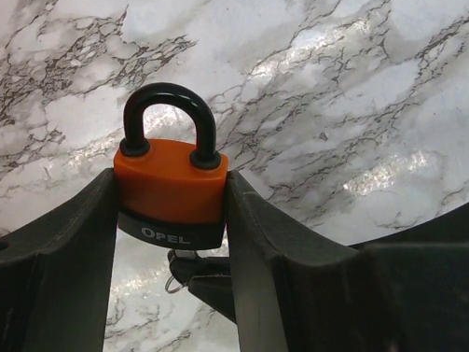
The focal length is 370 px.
I'm wondering whether the padlock is less wide than 26mm.
Options: Yes | No
-> No
How far from the camera would you say the padlock is?
Options: 131mm | 249mm | 68mm
-> 131mm
